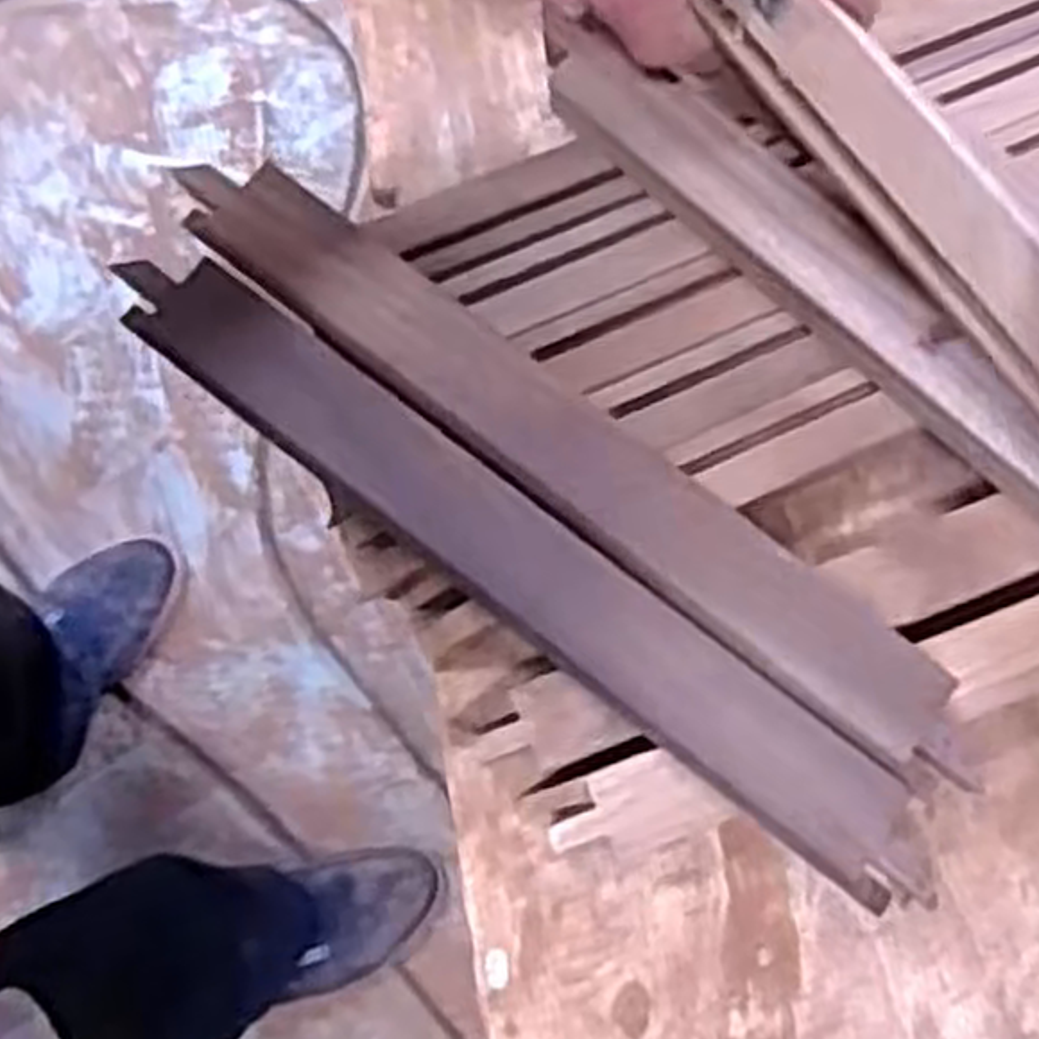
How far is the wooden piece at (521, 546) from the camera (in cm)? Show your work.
Edge pixels: (132, 266), (925, 877)
Real size ≈ 31.6 cm
Size in the image = √((925 − 132)² + (877 − 266)²) = 1001 px
Focal length ≈ 1360 px
Depth = focal length × real size / size in the image = 1360 × 31.6 / 1001 = 42.9 cm
